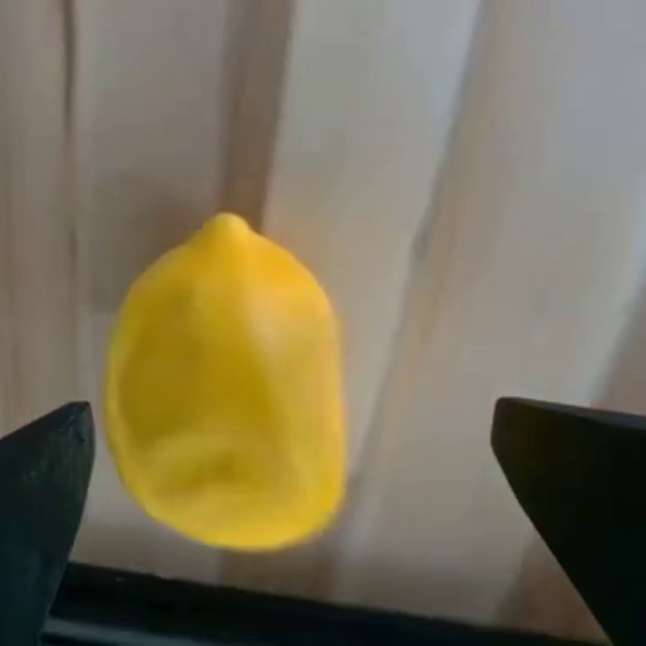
how long is the yellow lemon actually, not in the image
a: 1.7 cm b: 0.8 cm c: 3.4 cm d: 7.0 cm
d

Tell me how wide the yellow lemon is.
a: 4.9 cm b: 7.4 cm c: 3.3 cm
a

